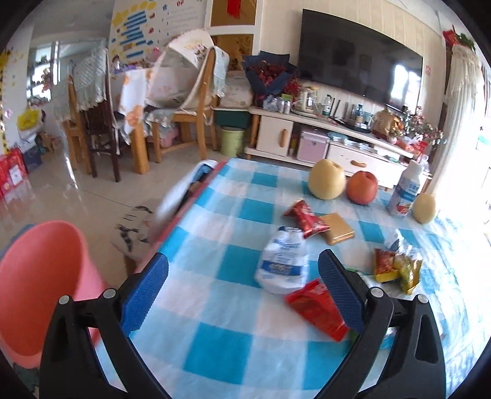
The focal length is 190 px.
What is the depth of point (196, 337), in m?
0.142
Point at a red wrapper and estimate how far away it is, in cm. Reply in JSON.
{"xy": [311, 223], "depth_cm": 26.6}
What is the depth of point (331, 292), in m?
0.086
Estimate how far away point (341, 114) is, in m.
1.385
